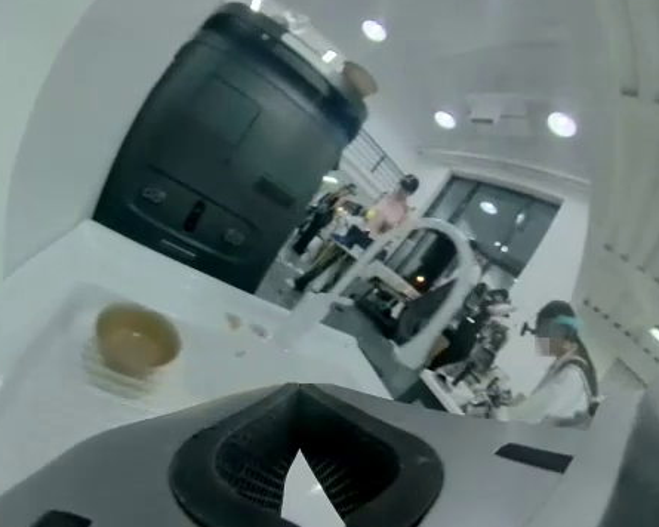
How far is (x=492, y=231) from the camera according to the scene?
4197 mm

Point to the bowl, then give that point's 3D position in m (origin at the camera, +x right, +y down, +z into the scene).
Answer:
(135, 339), at (-0.256, 0.100, 0.224)

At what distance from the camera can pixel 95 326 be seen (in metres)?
0.176

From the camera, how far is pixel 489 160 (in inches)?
161.63

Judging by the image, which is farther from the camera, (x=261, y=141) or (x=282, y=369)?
(x=261, y=141)

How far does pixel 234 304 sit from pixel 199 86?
48.6cm

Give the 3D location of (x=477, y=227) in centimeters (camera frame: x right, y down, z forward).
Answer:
(313.6, -78.8, 446.4)

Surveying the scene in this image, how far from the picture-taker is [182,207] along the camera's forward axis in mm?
468

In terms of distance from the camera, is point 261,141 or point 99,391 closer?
point 99,391

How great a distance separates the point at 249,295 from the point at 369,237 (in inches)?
67.64

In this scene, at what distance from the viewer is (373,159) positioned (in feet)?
16.348

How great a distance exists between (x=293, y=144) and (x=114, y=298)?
501 mm

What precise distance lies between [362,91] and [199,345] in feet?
2.135

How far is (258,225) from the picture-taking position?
0.575 metres

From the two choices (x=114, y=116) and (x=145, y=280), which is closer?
(x=114, y=116)

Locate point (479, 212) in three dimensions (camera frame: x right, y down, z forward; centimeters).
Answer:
(324.4, -112.3, 453.7)

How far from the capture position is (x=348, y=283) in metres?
0.434

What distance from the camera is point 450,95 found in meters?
3.537
